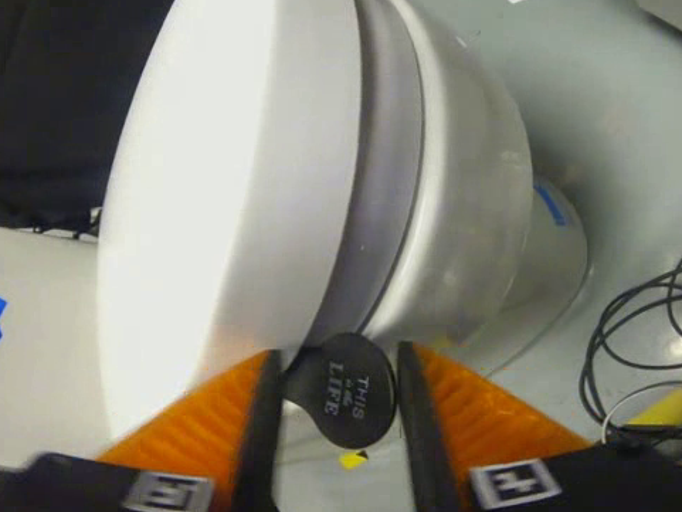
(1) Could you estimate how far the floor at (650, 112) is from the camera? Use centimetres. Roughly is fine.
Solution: 46cm
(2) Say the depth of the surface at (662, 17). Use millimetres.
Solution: 368mm
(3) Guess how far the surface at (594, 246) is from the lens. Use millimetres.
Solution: 517mm
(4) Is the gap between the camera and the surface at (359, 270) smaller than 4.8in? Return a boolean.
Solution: false
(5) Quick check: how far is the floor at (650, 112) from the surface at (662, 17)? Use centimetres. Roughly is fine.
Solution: 15cm
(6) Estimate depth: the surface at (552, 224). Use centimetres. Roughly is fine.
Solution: 45cm
